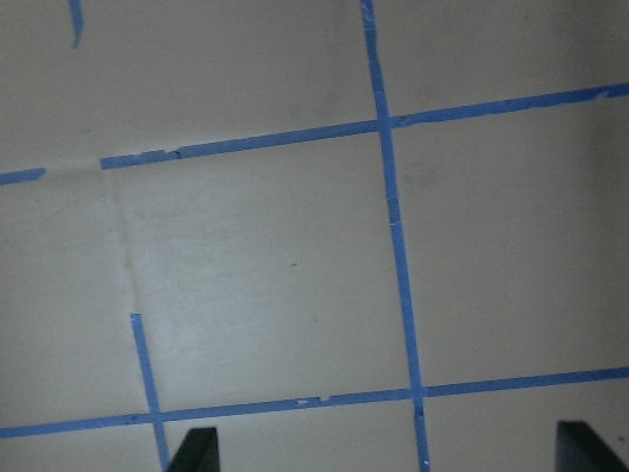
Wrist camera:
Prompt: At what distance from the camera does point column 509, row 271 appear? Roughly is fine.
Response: Point column 509, row 271 sits about 0.47 m away.

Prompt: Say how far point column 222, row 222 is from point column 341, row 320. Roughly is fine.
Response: Approximately 0.14 m.

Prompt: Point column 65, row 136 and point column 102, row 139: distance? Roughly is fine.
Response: They're about 0.03 m apart.

